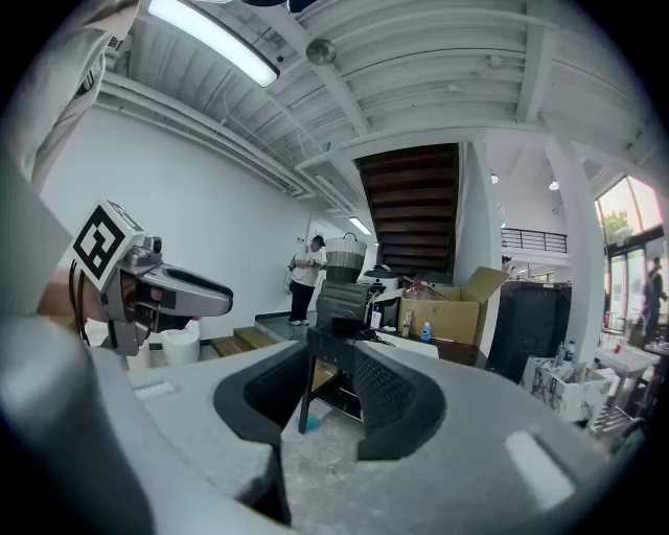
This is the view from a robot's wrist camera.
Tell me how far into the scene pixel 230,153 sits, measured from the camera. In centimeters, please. 164 centimetres
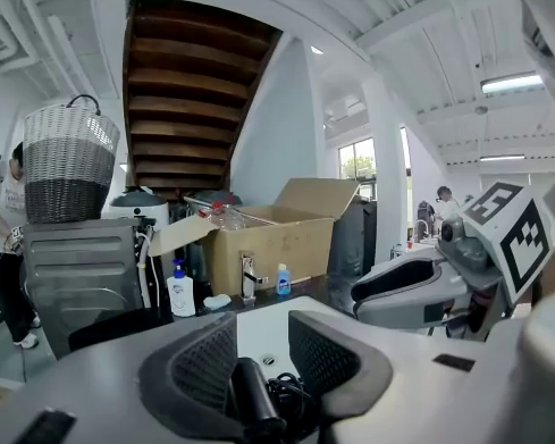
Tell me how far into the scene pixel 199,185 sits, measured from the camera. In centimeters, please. 232 centimetres
